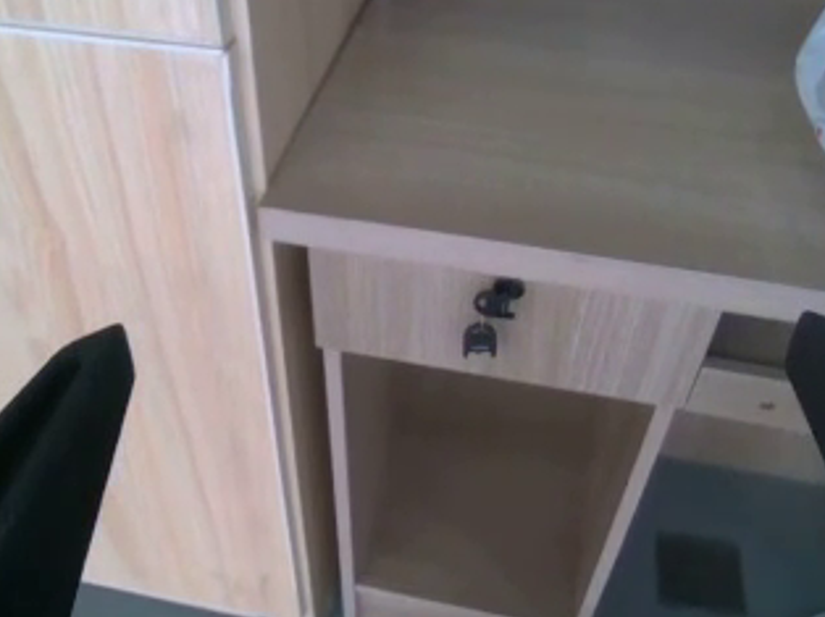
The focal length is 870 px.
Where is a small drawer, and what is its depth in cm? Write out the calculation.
Pixel: (589, 342)
Edges: (314, 299), (698, 359)
Span in pixels = sqrt((698 - 314)**2 + (359 - 299)**2) = 389 px
Physical span ~ 25.8 cm
Distance = focal length * physical span / span in pixels = 870 * 25.8 / 389 = 57.7 cm
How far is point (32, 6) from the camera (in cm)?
47.5
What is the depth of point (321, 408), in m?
0.765
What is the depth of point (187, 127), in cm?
50.8
